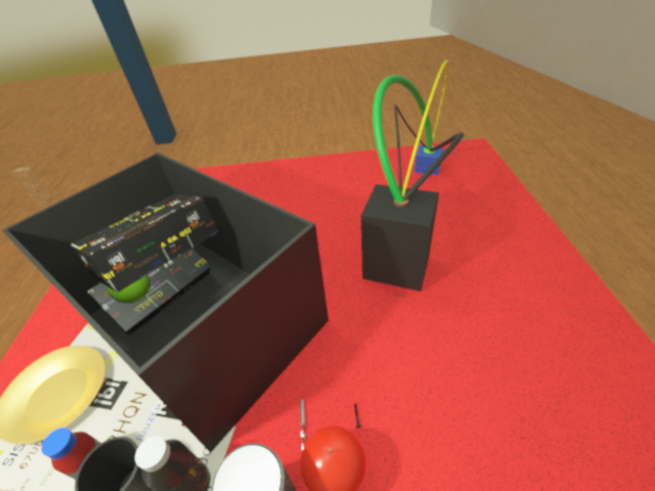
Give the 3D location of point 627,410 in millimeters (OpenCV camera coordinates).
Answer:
(401, 221, 478)

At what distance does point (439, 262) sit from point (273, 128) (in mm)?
2376

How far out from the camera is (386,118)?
275.1cm

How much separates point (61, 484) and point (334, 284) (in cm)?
48.2

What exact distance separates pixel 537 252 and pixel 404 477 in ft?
1.602

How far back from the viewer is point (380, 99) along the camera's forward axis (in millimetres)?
561

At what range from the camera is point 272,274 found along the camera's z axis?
0.439 m

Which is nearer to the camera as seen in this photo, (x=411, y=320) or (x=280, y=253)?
(x=280, y=253)

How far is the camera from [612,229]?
1.684m

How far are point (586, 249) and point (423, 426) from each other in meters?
1.545

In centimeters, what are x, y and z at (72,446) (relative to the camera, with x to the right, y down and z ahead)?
(-29.5, 23.2, 41.4)

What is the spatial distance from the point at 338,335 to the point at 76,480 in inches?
14.84

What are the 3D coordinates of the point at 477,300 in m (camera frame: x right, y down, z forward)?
(0.263, 0.096, 0.628)

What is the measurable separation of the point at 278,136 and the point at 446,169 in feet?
6.448

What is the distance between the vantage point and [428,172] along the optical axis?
22.81 inches

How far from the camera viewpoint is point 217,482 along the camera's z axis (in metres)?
0.361

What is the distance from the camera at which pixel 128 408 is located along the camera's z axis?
0.537m

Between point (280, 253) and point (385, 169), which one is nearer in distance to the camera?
point (280, 253)

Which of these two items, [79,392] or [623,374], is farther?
[79,392]

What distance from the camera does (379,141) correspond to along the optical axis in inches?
21.61

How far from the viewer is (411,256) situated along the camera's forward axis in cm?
59.7

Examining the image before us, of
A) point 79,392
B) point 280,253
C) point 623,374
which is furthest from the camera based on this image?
point 79,392

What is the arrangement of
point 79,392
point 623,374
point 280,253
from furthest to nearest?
point 79,392 → point 623,374 → point 280,253
